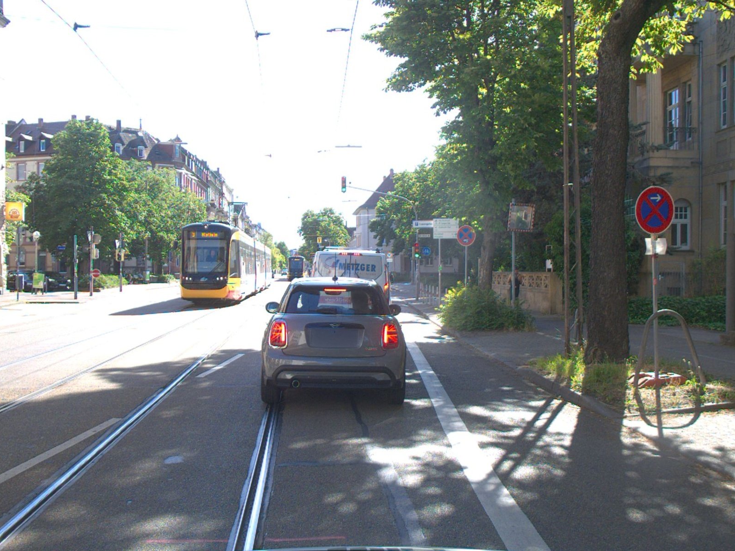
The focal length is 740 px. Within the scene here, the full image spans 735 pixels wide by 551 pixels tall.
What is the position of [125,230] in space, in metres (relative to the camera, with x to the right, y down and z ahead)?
(-20.28, -3.60, 61.68)

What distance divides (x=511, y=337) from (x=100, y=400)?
38.3ft

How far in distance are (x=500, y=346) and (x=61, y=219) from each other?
2020 inches

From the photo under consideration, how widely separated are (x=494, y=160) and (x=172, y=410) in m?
14.8

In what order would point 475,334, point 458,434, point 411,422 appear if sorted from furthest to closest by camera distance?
point 475,334 → point 411,422 → point 458,434

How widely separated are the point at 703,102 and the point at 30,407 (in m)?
26.0

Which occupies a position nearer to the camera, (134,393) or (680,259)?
(134,393)

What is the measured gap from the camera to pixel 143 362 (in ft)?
40.3

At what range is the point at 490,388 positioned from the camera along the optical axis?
1046 cm

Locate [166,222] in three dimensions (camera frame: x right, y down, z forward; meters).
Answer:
(-21.48, -5.39, 78.69)

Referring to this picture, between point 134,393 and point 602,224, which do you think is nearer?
point 134,393

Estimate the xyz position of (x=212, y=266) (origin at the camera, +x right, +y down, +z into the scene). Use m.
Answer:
(-6.58, -0.37, 31.34)

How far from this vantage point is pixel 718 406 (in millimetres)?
8849

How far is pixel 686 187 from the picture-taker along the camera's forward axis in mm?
27539

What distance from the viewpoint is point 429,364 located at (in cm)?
1292

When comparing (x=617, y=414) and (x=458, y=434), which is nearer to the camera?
(x=458, y=434)

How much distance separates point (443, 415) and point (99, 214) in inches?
2261

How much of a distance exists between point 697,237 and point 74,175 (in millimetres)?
47646

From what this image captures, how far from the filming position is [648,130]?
27.7 meters

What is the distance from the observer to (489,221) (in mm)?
21088

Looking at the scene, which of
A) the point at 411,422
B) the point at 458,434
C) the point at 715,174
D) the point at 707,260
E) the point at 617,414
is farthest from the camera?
the point at 715,174

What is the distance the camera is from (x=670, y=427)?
7.98 metres

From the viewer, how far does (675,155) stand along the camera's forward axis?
27573 mm
